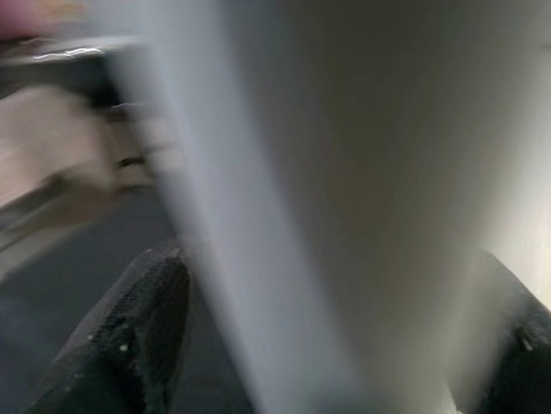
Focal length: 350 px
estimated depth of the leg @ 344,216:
0.06 meters
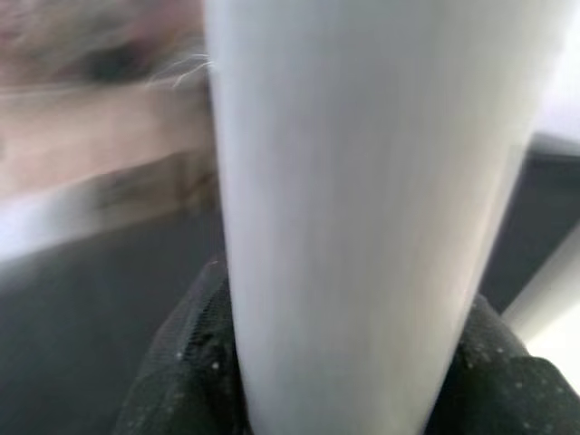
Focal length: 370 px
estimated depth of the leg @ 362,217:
0.05 meters
